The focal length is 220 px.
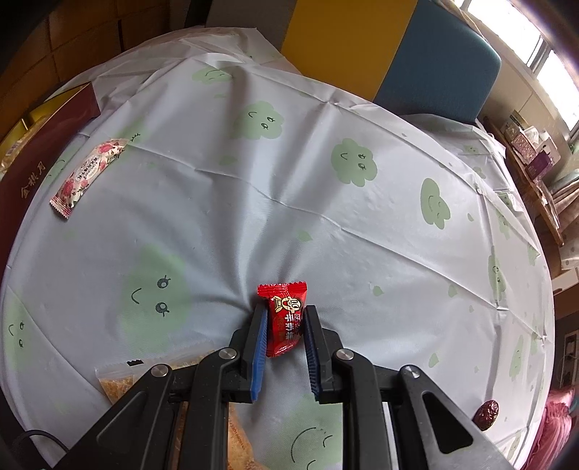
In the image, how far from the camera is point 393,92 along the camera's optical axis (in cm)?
54.7

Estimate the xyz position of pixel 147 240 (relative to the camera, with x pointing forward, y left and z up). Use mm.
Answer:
(120, 86, 7)

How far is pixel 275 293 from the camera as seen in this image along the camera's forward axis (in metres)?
0.113

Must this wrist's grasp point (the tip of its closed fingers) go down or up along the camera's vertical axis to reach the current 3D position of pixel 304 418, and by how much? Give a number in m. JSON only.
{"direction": "down", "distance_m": 0.055}

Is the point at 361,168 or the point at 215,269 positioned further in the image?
the point at 361,168

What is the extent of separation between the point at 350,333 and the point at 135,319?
0.125m

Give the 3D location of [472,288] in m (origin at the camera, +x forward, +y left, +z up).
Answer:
(0.155, -0.180, -0.035)

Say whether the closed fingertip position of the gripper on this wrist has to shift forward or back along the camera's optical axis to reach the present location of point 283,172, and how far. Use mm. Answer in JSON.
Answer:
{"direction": "forward", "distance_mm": 31}

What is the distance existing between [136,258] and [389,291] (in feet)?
0.543

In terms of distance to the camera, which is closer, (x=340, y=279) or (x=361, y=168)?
(x=340, y=279)

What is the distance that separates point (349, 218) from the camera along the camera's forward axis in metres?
0.155

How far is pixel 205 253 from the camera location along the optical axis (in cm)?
12.5

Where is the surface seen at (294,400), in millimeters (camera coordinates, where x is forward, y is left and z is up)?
(101, -5, -81)

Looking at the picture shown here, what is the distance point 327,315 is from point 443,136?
0.729 meters

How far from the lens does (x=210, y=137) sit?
6.34 inches

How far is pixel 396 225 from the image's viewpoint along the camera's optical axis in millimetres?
163

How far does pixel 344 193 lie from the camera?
0.164 meters

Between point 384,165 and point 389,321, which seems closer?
point 389,321

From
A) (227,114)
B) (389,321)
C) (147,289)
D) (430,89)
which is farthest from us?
(430,89)

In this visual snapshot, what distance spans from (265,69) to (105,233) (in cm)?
28.4

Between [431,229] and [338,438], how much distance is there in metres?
0.183

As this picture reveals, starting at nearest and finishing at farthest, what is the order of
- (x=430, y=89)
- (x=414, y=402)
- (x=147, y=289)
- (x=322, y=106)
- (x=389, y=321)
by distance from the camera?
(x=414, y=402) < (x=147, y=289) < (x=389, y=321) < (x=322, y=106) < (x=430, y=89)

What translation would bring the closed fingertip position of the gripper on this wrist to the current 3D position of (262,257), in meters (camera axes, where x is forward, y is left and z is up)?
(0.002, 0.014, 0.033)

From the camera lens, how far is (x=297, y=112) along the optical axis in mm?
197

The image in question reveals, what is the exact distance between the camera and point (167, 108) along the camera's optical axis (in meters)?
0.168

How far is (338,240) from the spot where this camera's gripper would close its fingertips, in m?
0.059
